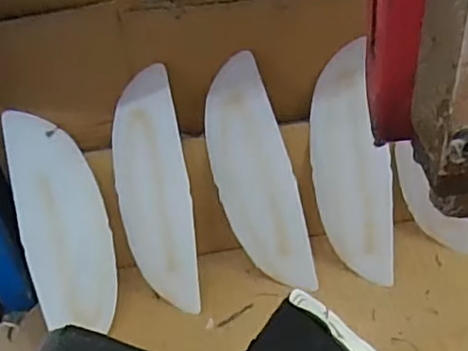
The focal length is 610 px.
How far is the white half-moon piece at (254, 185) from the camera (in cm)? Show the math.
Opposite edges: (239, 51), (313, 291)
True size ≈ 22.4 cm
Size in pixels = √((313 − 239)² + (291 − 51)²) = 251 px
Depth = focal length × true size / size in pixels = 610 × 22.4 / 251 = 54.4 cm
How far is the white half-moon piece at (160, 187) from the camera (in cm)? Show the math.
Opposite edges: (143, 69), (185, 312)
True size ≈ 22.0 cm
Size in pixels = √((185 − 143)² + (312 − 69)²) = 247 px
Depth = focal length × true size / size in pixels = 610 × 22.0 / 247 = 54.3 cm
